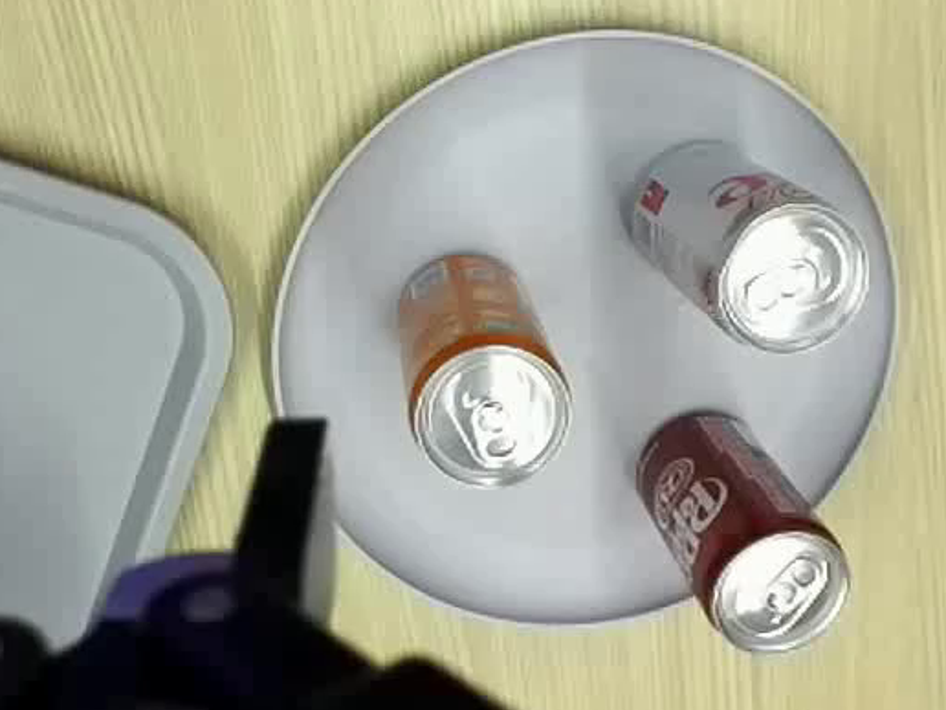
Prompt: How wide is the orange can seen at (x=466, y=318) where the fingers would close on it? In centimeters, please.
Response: 5.2

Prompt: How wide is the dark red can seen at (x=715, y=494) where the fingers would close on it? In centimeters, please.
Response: 5.3

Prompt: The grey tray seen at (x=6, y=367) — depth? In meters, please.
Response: 0.540

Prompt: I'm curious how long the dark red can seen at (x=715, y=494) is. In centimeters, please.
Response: 11.0

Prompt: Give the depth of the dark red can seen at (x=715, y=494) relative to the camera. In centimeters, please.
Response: 52.3

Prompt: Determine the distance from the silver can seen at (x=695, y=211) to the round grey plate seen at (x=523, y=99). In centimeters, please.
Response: 8.7

